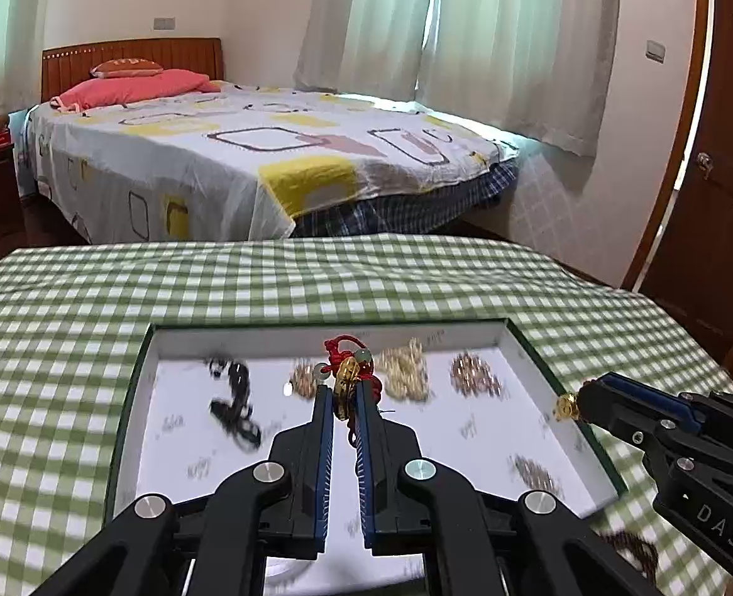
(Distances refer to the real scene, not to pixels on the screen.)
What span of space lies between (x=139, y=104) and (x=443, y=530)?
1.967 meters

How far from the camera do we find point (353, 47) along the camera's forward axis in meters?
1.686

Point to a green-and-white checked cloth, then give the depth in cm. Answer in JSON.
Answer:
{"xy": [26, 351], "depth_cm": 25.4}

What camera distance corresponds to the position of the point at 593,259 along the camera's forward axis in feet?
5.254

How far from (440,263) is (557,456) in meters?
0.343

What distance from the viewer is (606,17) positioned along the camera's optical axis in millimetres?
1035

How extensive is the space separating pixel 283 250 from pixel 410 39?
1.615 meters

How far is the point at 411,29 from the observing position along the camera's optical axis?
1.523 m

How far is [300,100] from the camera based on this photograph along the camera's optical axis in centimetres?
158.8

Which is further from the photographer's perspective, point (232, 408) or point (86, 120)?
point (86, 120)

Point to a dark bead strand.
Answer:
[238,403]

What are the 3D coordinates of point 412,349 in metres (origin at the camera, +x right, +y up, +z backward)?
(0.040, -0.044, -0.333)

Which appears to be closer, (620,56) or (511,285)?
(511,285)

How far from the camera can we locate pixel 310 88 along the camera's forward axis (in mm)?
1972

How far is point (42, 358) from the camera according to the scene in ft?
0.831

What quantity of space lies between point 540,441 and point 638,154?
1630 millimetres

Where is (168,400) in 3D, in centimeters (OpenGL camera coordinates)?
(-14.8, -7.8, -25.7)

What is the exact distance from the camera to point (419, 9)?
4.796ft

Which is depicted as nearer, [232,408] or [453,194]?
[232,408]
